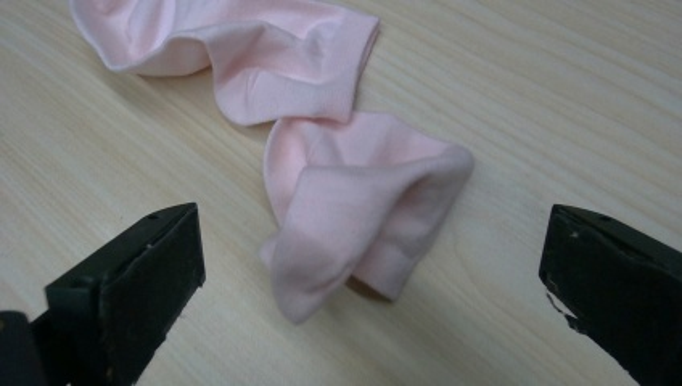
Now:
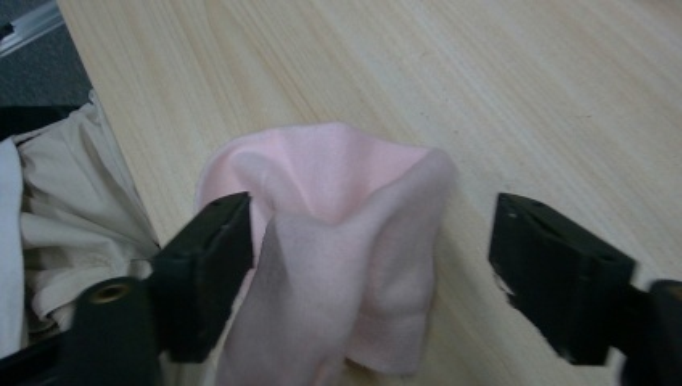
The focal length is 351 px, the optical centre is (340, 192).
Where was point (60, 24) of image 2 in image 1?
out of view
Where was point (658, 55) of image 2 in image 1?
[165, 157]
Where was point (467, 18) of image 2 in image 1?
[37, 164]
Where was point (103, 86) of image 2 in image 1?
out of view
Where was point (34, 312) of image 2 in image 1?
out of view
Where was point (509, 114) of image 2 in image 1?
[68, 235]
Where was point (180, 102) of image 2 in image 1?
out of view
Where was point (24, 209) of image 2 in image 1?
out of view
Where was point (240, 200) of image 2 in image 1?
on the gripper
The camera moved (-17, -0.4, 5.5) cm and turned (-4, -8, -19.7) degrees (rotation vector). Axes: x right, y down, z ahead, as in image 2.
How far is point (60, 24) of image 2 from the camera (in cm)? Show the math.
Match in image 1: out of view, so can't triangulate
Depth ≈ 99.6 cm
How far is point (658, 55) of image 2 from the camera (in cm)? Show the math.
Match in image 1: (165, 157)
Lens distortion: small
With the camera's turn undone = (165, 157) rotated by (4, 8, 19.7) degrees = (244, 88)
Disparity in x = 244 − 658 = -414 px
Pixels from centre = 244 − 340 = -96 px
Depth = (focal length × move right − pixels from centre × move ahead) ÷ disparity = (351 × (-17) − (-96) × 5.5) ÷ (-414) = (-5967 − (-528)) ÷ (-414) = -5439 ÷ (-414) = 13.1 cm
